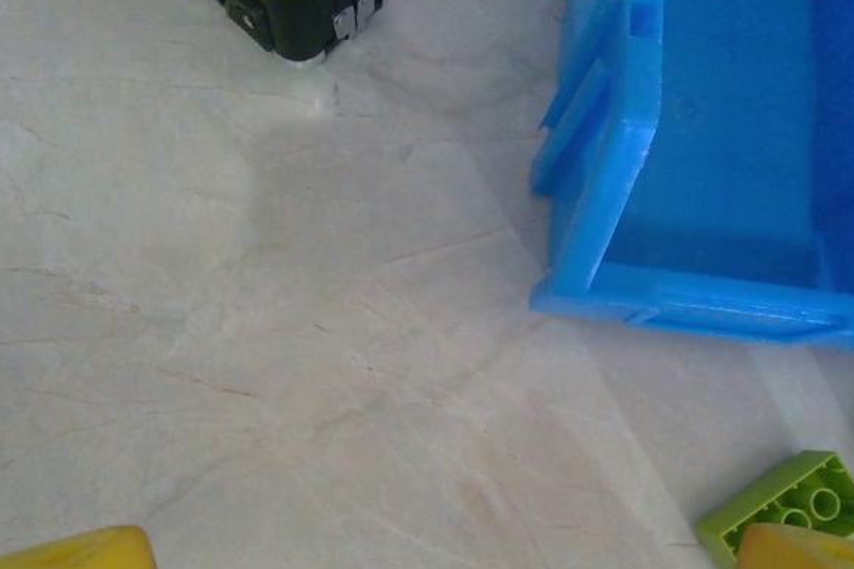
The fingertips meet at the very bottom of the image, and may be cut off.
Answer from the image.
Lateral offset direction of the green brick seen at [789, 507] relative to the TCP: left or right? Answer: Hmm, right.
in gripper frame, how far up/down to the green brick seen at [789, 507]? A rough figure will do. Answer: It's 4 inches down.
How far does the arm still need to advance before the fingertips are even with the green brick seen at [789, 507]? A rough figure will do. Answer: Close to 5 inches.
